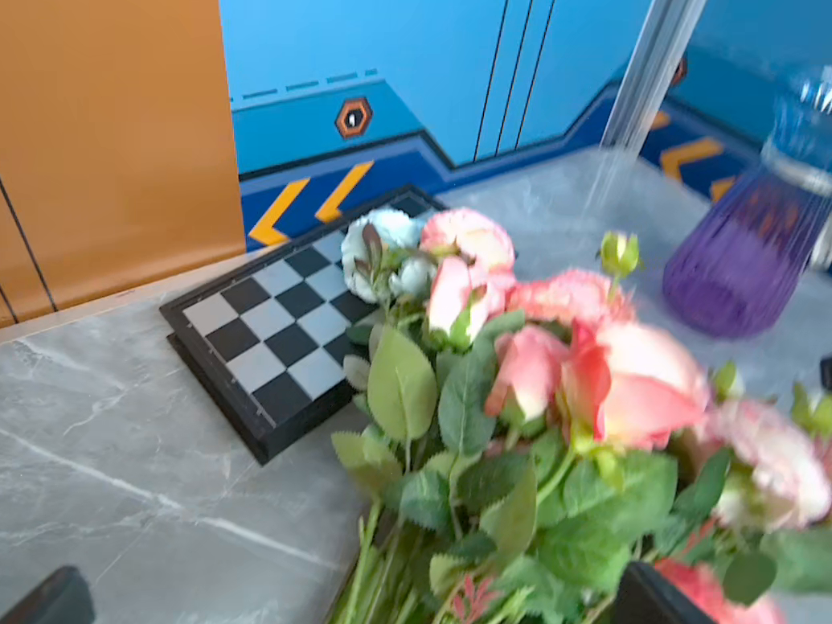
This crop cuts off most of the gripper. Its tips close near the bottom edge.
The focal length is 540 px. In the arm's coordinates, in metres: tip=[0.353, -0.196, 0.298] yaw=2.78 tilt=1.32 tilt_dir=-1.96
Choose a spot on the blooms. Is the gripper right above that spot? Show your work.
Blooms: at (629, 381)
Where the gripper would land: below the picture
Gap right in the picture ~ 0.141 m
Gap up in the picture ~ 0.130 m
Picture right, in the arm's axes = (cos(yaw), sin(yaw)) = (cos(2.78), sin(2.78)) = (-0.935, 0.354)
Picture up, in the arm's axes = (-sin(yaw), cos(yaw)) = (-0.354, -0.935)
Move = gap right * picture right + gap up * picture up = 0.141 * (-0.935, 0.354) + 0.130 * (-0.354, -0.935) = (-0.178, -0.072) m
Target = tip + move = (0.353, -0.196) + (-0.178, -0.072) = (0.175, -0.268) m
Length of the move = sqrt((-0.178)**2 + (-0.072)**2) = 0.192 m
Lined up (within 0.02 m)? 0.192 >= 0.02, so no
